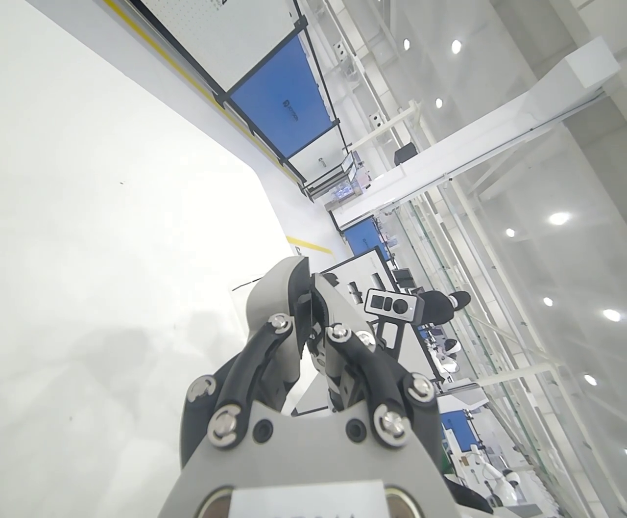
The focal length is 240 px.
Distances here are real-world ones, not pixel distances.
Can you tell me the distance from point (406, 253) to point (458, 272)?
3.271 feet

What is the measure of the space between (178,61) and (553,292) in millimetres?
4904

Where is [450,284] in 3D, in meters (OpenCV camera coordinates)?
(2.718, 0.209, 4.284)

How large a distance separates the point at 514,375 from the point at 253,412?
5.201 metres

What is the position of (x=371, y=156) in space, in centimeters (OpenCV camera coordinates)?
(111.4, -204.3, 392.5)

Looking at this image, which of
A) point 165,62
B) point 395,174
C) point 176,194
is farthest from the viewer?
point 395,174

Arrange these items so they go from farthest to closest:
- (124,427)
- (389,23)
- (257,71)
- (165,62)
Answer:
(389,23)
(257,71)
(165,62)
(124,427)

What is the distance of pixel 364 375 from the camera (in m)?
0.076

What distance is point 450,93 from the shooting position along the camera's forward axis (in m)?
3.041

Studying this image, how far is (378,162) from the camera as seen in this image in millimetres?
3919

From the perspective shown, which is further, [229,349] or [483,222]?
[483,222]

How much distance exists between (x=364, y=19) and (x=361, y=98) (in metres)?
1.348

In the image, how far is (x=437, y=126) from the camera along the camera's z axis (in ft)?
11.587

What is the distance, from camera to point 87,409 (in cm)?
15.6

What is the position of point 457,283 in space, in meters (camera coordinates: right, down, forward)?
(2.823, 0.188, 4.241)

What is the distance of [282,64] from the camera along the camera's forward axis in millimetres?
1877

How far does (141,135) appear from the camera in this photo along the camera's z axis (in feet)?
1.011

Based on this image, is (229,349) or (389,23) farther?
(389,23)

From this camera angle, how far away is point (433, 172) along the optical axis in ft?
8.133

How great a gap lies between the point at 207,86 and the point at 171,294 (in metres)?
2.567

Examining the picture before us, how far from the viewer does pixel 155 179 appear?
0.303m

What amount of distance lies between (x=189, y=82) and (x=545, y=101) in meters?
2.911

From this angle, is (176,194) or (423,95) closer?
(176,194)
